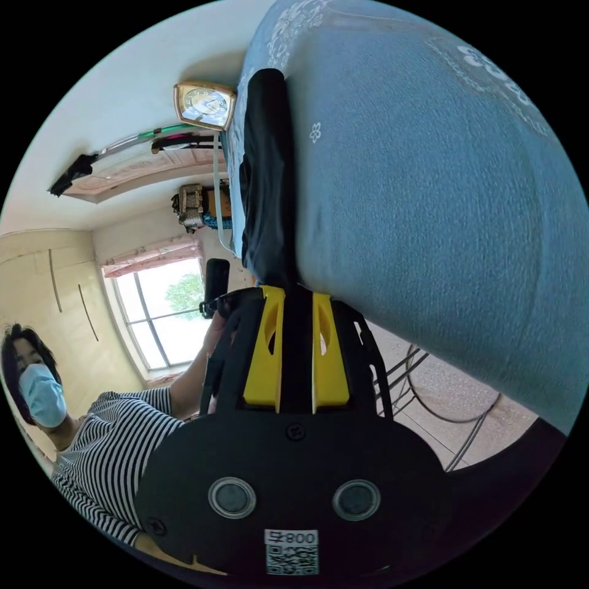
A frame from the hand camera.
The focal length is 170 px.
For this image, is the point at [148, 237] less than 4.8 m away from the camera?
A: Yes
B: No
A
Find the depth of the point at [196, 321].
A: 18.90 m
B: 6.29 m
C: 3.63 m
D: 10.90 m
C
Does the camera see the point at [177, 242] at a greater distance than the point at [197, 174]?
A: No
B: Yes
B
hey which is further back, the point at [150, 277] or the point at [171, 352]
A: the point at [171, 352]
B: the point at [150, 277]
A
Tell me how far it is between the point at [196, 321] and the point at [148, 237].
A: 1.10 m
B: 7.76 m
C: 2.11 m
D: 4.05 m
C
